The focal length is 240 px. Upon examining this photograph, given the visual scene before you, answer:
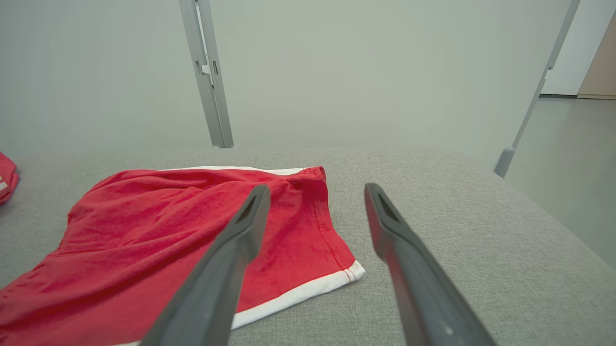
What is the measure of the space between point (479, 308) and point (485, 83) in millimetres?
744

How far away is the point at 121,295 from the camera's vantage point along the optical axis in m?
0.18

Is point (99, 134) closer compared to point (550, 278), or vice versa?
point (550, 278)

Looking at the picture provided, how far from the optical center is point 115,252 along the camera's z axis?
20.2 cm

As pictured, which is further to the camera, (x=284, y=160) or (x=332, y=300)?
(x=284, y=160)

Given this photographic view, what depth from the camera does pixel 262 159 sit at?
428 mm

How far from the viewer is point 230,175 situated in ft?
1.04

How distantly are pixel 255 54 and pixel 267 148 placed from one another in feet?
1.13

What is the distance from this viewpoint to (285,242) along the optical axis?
0.782 ft

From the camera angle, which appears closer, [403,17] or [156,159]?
[156,159]

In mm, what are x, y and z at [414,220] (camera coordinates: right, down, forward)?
(132, 58, 291)

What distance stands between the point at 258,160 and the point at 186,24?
0.49 metres

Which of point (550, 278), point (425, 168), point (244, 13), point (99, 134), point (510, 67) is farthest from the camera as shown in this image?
point (99, 134)

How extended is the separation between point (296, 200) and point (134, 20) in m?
0.74

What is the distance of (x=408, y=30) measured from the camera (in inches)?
24.92

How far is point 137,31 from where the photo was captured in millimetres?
635

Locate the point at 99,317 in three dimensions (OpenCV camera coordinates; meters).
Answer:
(-0.155, 0.108, 0.169)

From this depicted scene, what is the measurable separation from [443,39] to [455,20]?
5.1 centimetres

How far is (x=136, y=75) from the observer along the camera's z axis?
0.69 metres

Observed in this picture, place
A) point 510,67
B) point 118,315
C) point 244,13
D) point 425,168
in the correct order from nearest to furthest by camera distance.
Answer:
point 118,315 → point 425,168 → point 244,13 → point 510,67

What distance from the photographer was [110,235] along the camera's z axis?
0.23 m

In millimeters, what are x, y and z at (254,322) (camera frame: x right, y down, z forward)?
(-42, 122, 191)

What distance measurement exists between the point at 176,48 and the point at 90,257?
2.142ft
